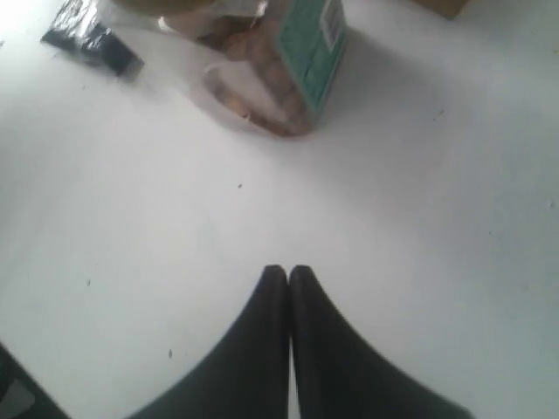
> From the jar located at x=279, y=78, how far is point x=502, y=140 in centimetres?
15.3
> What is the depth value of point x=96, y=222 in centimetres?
34.2
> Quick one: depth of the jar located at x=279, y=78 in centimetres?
22.9
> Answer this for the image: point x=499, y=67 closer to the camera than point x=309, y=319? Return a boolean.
False
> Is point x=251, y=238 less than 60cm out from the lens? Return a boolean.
True
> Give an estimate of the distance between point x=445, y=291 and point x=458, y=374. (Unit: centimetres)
4.6
